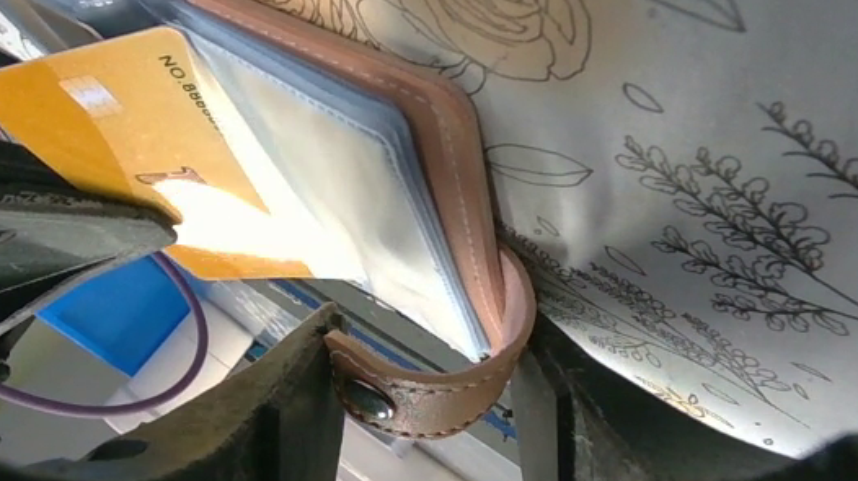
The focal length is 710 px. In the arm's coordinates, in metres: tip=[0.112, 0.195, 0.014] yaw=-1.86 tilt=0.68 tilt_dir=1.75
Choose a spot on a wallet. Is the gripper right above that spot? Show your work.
Wallet: pixel (442, 401)
Going straight down, the gripper lands at: (435, 303)
Gap right in the image ≈ 0.016 m
Gap up in the image ≈ 0.026 m (as if seen from straight overhead; perspective puts the point's pixel below the landing spot)
Image right, in the arm's axes = (cos(yaw), sin(yaw)) = (cos(-1.86), sin(-1.86)) = (-0.285, -0.958)
Image up, in the arm's axes = (-sin(yaw), cos(yaw)) = (0.958, -0.285)
Move = gap right · image right + gap up · image up = 0.016 · (-0.285, -0.958) + 0.026 · (0.958, -0.285) = (0.020, -0.023) m
Target = tip + move = (0.112, 0.195) + (0.020, -0.023) = (0.132, 0.172) m
Length of the move = √(0.020² + (-0.023)²) = 0.030 m
Lined up (within 0.02 m)? 0.030 ≥ 0.02, so no
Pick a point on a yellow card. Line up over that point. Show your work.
Yellow card: pixel (101, 108)
Going straight down, the gripper lands at: (435, 303)
Gap right in the image ≈ -0.074 m
Gap up in the image ≈ 0.024 m
Image right, in the arm's axes = (cos(yaw), sin(yaw)) = (cos(-1.86), sin(-1.86)) = (-0.285, -0.958)
Image up, in the arm's axes = (-sin(yaw), cos(yaw)) = (0.958, -0.285)
Move = gap right · image right + gap up · image up = -0.074 · (-0.285, -0.958) + 0.024 · (0.958, -0.285) = (0.044, 0.064) m
Target = tip + move = (0.112, 0.195) + (0.044, 0.064) = (0.156, 0.259) m
Length of the move = √(0.044² + 0.064²) = 0.078 m
Already lined up (within 0.02 m)? 0.078 ≥ 0.02, so no
